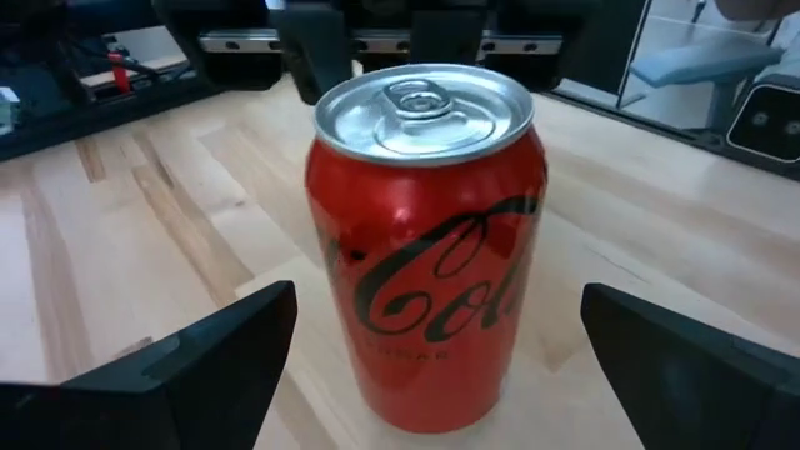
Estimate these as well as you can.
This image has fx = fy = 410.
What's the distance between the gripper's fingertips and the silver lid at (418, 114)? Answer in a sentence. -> Distance from the claw tips to the silver lid at (418, 114) is estimated at 49 millimeters.
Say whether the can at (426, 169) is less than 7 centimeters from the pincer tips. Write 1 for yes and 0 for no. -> 1
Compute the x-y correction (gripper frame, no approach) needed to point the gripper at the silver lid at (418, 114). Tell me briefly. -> Go 7 millimeters left and 48 millimeters up.
